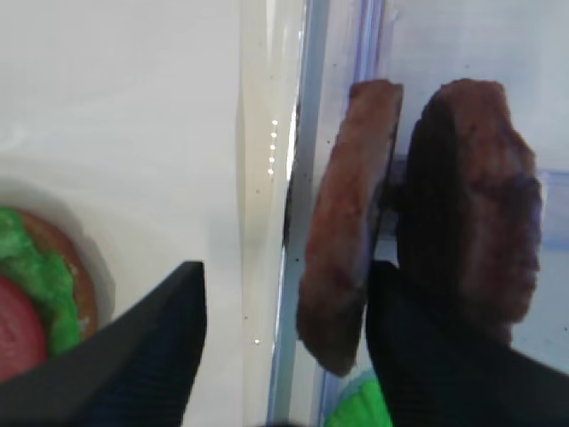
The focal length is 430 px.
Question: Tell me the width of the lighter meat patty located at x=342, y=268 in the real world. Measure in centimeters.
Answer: ~1.4 centimeters

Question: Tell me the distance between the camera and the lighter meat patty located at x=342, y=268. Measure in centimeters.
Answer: ~10.1 centimeters

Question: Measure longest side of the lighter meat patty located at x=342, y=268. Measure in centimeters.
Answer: ~7.8 centimeters

